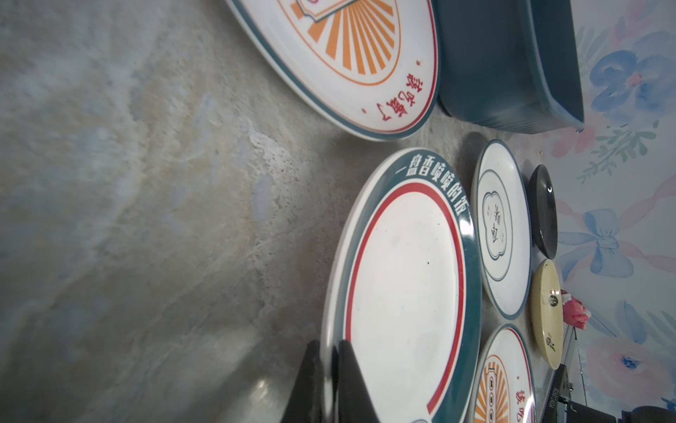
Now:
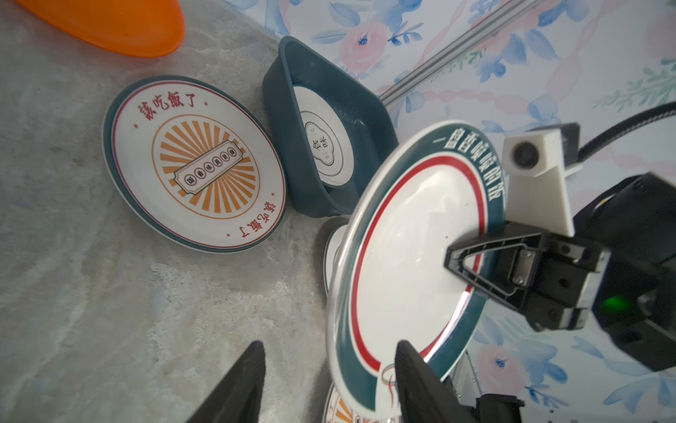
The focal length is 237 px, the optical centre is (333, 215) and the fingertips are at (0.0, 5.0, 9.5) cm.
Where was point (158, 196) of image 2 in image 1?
[267, 6]
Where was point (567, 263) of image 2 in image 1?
out of view
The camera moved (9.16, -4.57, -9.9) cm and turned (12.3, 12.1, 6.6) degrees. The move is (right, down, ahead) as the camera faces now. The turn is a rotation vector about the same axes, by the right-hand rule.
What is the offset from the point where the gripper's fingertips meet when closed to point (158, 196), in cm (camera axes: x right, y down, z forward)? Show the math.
In image 1: (267, 6)
Lens distortion: small
With the camera's turn undone = (267, 6) rotated by (-12.3, -12.1, -6.6) degrees = (203, 80)
Parallax in y = 80 − 196 = -116 px
Pixels from centre = 80 − 215 = -135 px
Depth = (focal length × move down − pixels from centre × move ahead) ÷ parallax = (237 × (-4.57) − (-135) × (-9.9)) ÷ (-116) = (-1083.09 − 1336.5) ÷ (-116) = -2419.59 ÷ (-116) = 20.9 cm
Right of the camera = (x − centre x) × depth ÷ focal length = (158 − 333) × 20.9 ÷ 237 = -15.4 cm
Down from the camera = (y − centre y) × depth ÷ focal length = (196 − 215) × 20.9 ÷ 237 = -1.7 cm
Offset = (right, down, depth) − fingertips = (-15.4, -1.7, 20.9) − (0.0, 5.0, 9.5) = (-15.4, -6.7, 11.4) cm
If I closed now, would that point be between the fingertips? no
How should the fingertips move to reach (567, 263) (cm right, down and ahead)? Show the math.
In image 1: out of view, so can't triangulate
Depth by eye ≈ 18.0 cm
Right of the camera ≈ 17.9 cm
Down from the camera ≈ 3.4 cm
Offset = (right, down, depth) − fingertips = (17.9, 3.4, 18.0) − (0.0, 5.0, 9.5) = (17.9, -1.6, 8.5) cm
If I closed now, would that point be between the fingertips? no
